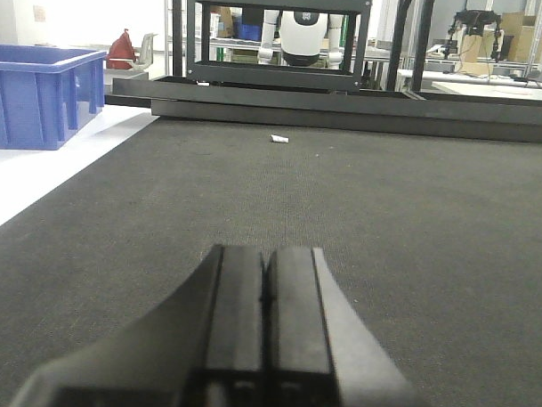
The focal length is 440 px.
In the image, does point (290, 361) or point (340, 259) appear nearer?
point (290, 361)

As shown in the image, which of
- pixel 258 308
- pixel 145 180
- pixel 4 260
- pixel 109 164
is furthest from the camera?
pixel 109 164

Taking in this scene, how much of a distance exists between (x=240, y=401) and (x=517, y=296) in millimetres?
411

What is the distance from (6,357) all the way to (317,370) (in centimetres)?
29.0

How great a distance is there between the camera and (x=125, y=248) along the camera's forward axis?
43.0 centimetres

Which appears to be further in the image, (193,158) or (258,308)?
(193,158)

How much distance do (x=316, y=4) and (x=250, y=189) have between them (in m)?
1.20

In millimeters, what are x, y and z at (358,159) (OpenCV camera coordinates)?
(154, -77, 778)

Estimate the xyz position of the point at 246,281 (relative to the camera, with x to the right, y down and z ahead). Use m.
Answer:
(-0.005, 0.017, 0.096)

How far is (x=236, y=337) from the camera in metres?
0.08

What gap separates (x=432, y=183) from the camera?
0.69 metres

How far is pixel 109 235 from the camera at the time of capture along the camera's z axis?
454 millimetres

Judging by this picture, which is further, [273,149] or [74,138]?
[74,138]

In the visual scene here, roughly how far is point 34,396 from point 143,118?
113.0 cm

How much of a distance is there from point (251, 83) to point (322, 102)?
686mm

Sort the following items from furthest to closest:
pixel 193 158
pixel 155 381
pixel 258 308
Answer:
1. pixel 193 158
2. pixel 258 308
3. pixel 155 381

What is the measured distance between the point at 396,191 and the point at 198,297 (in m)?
0.59

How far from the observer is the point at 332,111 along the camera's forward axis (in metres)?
0.98

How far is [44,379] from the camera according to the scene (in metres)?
0.07

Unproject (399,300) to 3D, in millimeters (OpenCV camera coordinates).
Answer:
(109, 83, 385)

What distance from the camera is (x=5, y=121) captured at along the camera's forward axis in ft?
2.57

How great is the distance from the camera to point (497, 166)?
2.620ft

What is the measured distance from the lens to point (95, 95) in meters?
1.06
